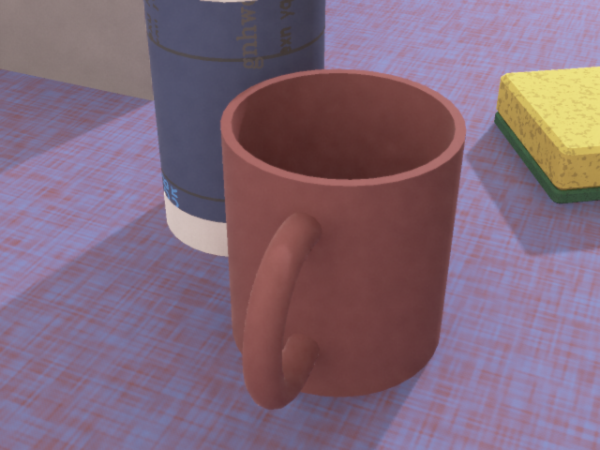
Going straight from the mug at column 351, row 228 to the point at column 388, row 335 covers 4.2 centimeters.
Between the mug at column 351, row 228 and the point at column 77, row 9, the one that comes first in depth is the mug at column 351, row 228.
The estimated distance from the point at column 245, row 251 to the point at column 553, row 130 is 16.0 centimeters.
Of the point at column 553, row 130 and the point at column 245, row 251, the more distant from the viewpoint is the point at column 553, row 130.
